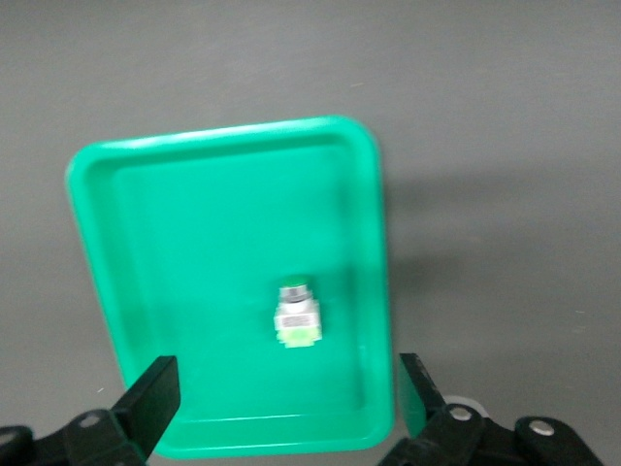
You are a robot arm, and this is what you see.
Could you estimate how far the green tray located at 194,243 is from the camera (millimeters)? 357mm
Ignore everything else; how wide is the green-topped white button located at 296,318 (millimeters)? 39mm
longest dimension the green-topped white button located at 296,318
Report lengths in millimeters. 64mm
